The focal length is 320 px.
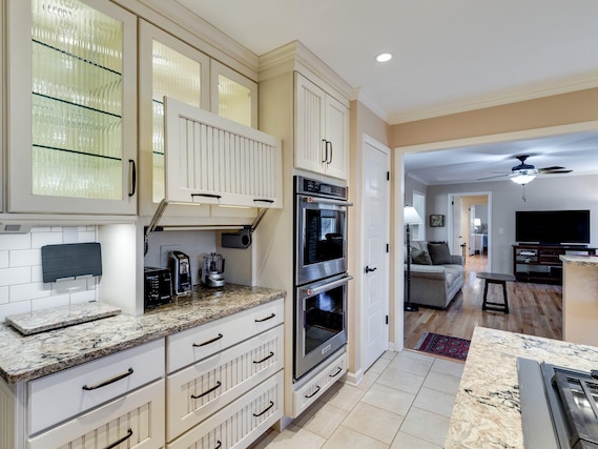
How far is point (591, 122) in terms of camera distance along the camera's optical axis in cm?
253

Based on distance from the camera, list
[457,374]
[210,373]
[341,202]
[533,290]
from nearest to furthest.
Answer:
[210,373], [341,202], [457,374], [533,290]

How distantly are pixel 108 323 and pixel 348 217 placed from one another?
6.16 feet

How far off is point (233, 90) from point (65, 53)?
97 cm

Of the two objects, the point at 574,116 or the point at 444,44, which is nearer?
the point at 444,44

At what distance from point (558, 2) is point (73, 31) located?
7.58 feet

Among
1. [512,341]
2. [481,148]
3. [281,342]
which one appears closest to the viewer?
[512,341]

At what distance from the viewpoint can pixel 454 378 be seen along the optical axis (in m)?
2.80

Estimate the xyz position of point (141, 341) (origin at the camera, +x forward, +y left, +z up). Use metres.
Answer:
(1.25, 0.63, -0.46)

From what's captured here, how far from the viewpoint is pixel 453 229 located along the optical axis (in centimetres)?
879

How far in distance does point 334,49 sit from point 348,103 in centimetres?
64

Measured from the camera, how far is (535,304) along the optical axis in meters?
5.35

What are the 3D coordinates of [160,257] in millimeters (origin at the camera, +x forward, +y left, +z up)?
(1954, 863, -202)

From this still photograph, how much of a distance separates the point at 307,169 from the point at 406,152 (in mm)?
1596

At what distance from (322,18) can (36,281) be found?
196 centimetres

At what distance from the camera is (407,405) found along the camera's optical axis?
7.81 feet

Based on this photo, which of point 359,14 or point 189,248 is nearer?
point 359,14

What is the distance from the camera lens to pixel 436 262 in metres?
6.30

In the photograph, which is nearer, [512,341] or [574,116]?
[512,341]

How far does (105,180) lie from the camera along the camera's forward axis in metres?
1.42

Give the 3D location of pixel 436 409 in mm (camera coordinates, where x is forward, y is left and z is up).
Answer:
(2331, -980, -1323)

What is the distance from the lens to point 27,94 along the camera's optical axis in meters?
1.16

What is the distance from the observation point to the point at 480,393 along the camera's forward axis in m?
0.85
